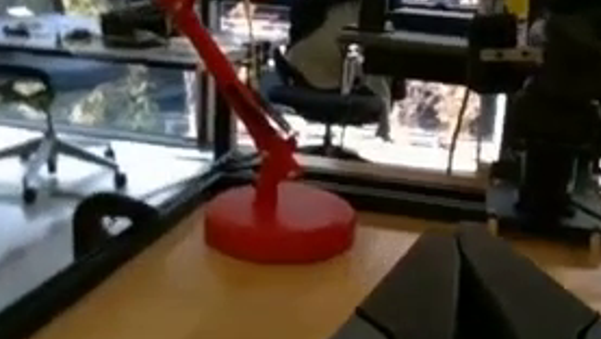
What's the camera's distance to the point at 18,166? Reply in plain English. Along the camera's viewing axis, the point at 18,166 is 365.7 cm out.
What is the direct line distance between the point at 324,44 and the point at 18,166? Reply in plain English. Straight-line distance, the point at 324,44 to the point at 18,166: 167.2 cm.
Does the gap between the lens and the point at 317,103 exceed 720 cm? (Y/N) N
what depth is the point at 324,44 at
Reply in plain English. Looking through the camera, the point at 324,44 is about 315.9 cm away.
